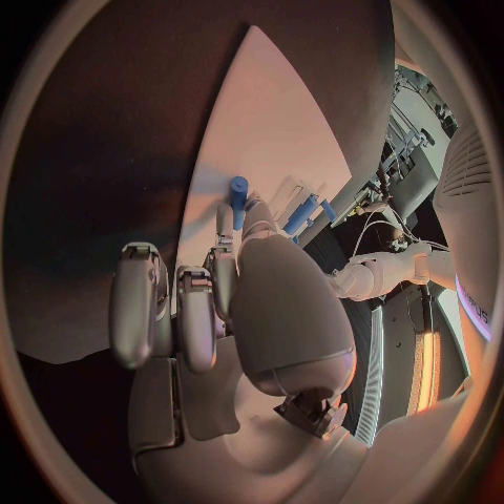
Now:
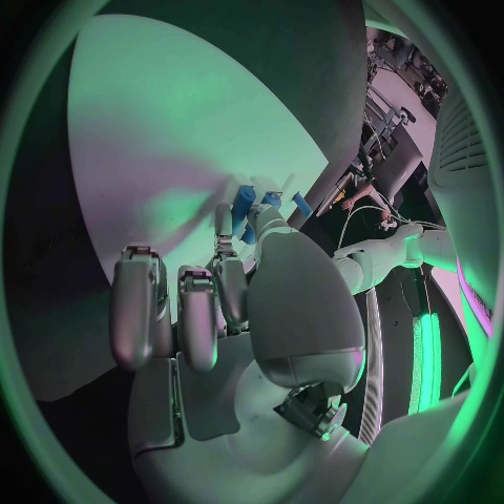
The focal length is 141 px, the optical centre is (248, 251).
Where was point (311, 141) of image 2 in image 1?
[342, 158]
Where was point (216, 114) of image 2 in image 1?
[296, 132]
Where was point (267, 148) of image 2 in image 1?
[315, 160]
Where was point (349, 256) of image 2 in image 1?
[362, 264]
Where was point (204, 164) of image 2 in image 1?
[278, 163]
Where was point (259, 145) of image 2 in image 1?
[311, 157]
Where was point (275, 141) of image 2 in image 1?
[321, 156]
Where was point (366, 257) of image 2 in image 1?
[378, 267]
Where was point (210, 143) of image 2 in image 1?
[287, 150]
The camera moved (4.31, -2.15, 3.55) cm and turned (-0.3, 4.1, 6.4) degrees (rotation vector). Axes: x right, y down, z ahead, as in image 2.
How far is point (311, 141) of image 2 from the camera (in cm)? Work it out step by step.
Match in image 1: (342, 158)
Lens distortion: too large to triangulate
Depth ≈ 15.7 cm
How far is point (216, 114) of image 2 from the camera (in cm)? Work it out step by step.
Match in image 1: (296, 132)
Lens distortion: too large to triangulate
Depth ≈ 6.8 cm
